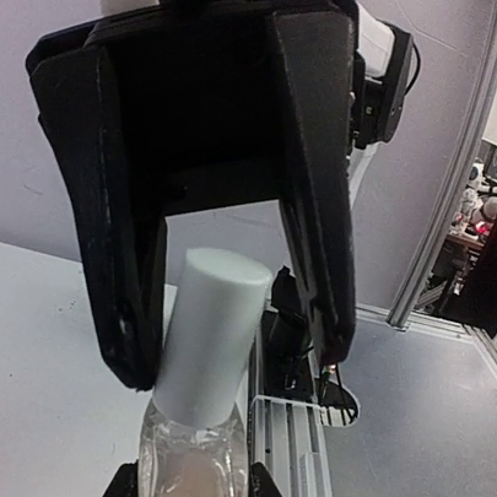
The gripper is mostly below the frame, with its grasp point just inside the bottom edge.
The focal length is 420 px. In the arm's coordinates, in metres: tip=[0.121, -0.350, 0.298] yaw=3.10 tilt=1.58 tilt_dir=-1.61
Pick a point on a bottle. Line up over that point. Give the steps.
Bottle: pixel (189, 482)
Where the gripper would land: (197, 477)
Gap right in the picture: about -0.005 m
Gap up in the picture: about -0.017 m
Picture right, in the arm's axes = (cos(yaw), sin(yaw)) = (cos(3.10), sin(3.10)) = (-0.999, 0.042)
Picture up, in the arm's axes = (-sin(yaw), cos(yaw)) = (-0.042, -0.999)
Move = gap right * picture right + gap up * picture up = -0.005 * (-0.999, 0.042) + (-0.017) * (-0.042, -0.999) = (0.006, 0.017) m
New position = tip + move = (0.121, -0.350) + (0.006, 0.017) = (0.127, -0.333) m
Length of the move = sqrt(0.006^2 + 0.017^2) = 0.018 m
Lined up before the move (within 0.02 m)? 0.018 < 0.02, so yes
